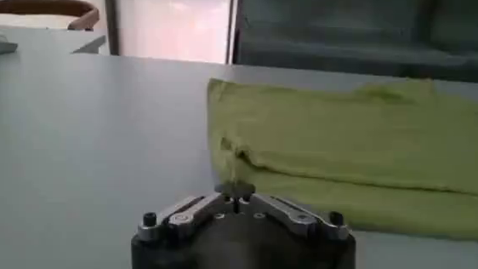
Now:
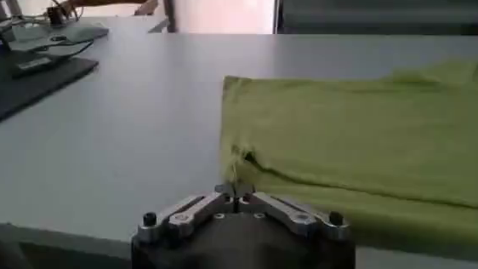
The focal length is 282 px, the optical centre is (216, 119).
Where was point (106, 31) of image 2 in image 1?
[14, 46]
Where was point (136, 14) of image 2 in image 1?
[70, 28]
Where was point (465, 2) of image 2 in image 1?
[406, 44]
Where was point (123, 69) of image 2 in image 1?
[19, 107]
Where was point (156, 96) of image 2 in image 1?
[60, 161]
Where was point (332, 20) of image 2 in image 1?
[289, 51]
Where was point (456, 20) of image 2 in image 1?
[403, 60]
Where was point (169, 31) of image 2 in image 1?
[112, 49]
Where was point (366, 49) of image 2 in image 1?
[345, 92]
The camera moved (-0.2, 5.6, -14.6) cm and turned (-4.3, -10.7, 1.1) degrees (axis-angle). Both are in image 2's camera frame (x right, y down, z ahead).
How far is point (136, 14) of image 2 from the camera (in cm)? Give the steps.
Match in image 1: (70, 28)
Lens distortion: small
Corrected for the turn = (70, 28) rotated by (4.3, 10.7, -1.1) degrees = (127, 14)
Parallax in x = 127 − 136 = -9 px, too small to triangulate
Depth ≈ 138.8 cm
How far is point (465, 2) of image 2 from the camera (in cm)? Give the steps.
Match in image 1: (406, 44)
Lens distortion: small
Corrected for the turn = (406, 44) rotated by (4.3, 10.7, -1.1) degrees = (500, 1)
Parallax in x = 500 − 465 = 35 px
Pixels from centre = 500 − 216 = 284 px
Depth = (focal length × move right − pixels from centre × move ahead) ÷ parallax = (282 × (-0.2) − 284 × (-14.6)) ÷ 35 = (-56.4 − (-4146.4)) ÷ 35 = 4090 ÷ 35 = 116.9 cm
